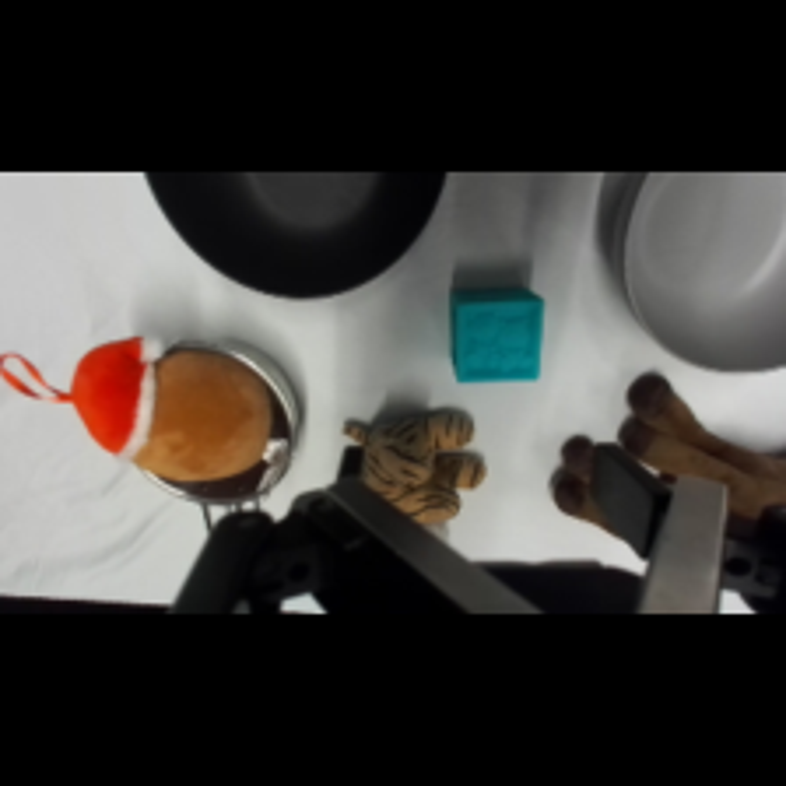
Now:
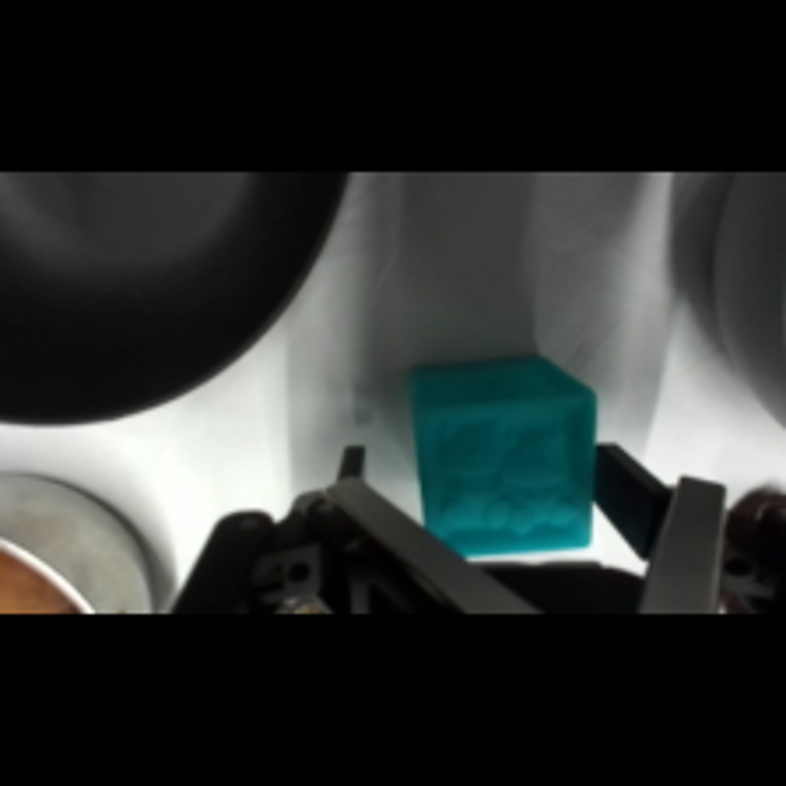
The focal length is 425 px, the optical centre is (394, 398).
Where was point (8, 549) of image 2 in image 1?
[253, 363]
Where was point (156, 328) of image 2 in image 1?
[326, 258]
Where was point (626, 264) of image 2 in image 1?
[573, 238]
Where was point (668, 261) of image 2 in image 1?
[595, 237]
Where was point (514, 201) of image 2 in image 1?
[514, 200]
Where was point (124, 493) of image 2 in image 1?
[285, 354]
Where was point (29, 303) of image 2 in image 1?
[264, 242]
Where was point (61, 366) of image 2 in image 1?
[290, 273]
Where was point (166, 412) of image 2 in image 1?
[315, 307]
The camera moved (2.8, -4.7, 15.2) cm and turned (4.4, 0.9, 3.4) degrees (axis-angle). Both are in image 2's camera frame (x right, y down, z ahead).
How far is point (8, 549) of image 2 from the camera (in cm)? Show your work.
Match in image 1: (253, 363)
Lens distortion: small
With the camera's turn undone = (253, 363) rotated by (-4.4, -0.9, -3.4) degrees = (245, 404)
Shift in x = 245 − 8 = 237 px
Pixels from centre = 245 − 394 = -149 px
Depth = (focal length × move right − pixels from centre × move ahead) ÷ shift = (425 × 2.8 − (-149) × 15.2) ÷ 237 = (1190 − (-2264.8)) ÷ 237 = 3454.8 ÷ 237 = 14.6 cm
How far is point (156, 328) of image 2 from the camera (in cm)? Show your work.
Match in image 1: (326, 258)
Lens distortion: small
With the camera's turn undone = (326, 258) rotated by (-4.4, -0.9, -3.4) degrees = (314, 297)
Shift in x = 314 − 156 = 158 px
Pixels from centre = 314 − 394 = -80 px
Depth = (focal length × move right − pixels from centre × move ahead) ÷ shift = (425 × 2.8 − (-80) × 15.2) ÷ 158 = (1190 − (-1216)) ÷ 158 = 2406 ÷ 158 = 15.2 cm
